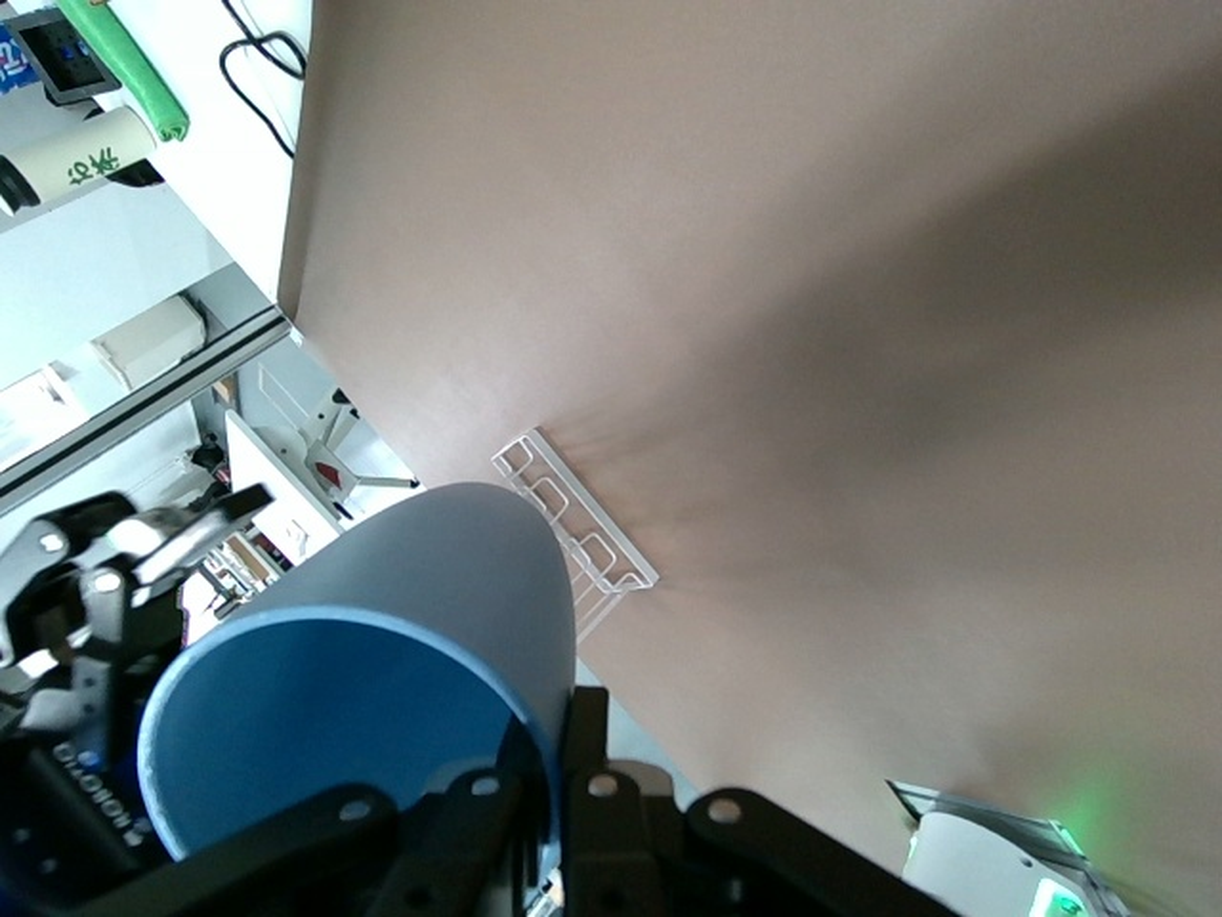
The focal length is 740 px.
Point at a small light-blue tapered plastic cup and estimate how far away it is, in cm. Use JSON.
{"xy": [384, 667], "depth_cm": 20.6}
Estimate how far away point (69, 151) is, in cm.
101.8
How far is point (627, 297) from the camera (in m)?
0.574
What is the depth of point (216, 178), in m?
0.992
